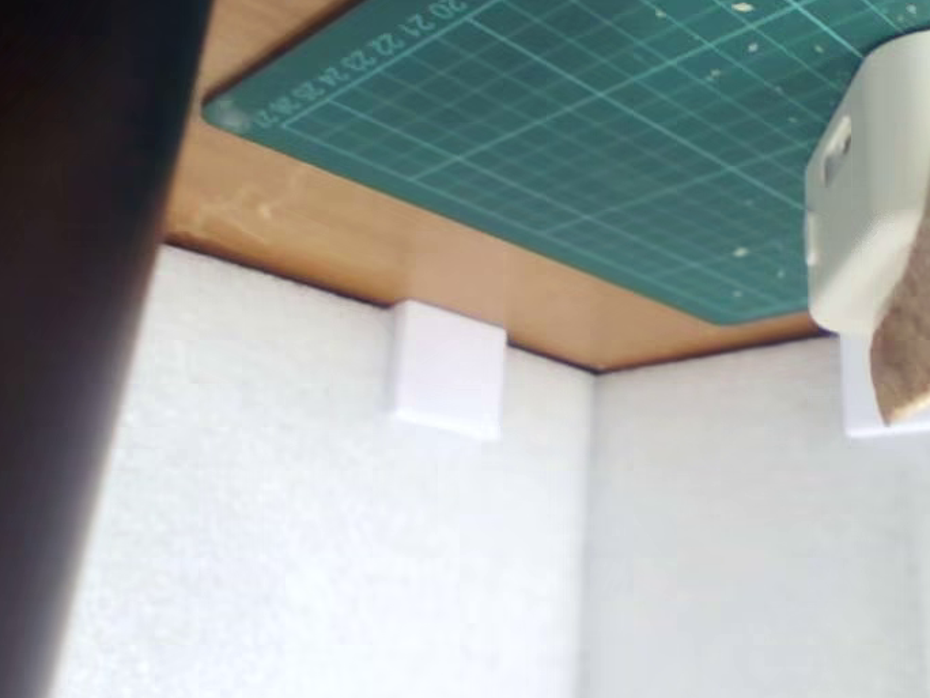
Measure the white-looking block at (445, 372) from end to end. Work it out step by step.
True size ≈ 6.2 cm
Opposite edges: (442, 428), (450, 312)
Size in pixels = √((450 - 442)² + (428 - 312)²) = 116 px
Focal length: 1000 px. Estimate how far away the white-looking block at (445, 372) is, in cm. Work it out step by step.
Depth = focal length × true size / size in pixels = 1000 × 6.2 / 116 = 53.4 cm
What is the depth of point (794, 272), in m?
0.441
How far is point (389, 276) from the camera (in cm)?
48.8
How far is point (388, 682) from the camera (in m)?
0.488
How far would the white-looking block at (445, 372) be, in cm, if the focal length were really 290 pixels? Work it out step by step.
Depth = focal length × true size / size in pixels = 290 × 6.2 / 116 = 15.5 cm
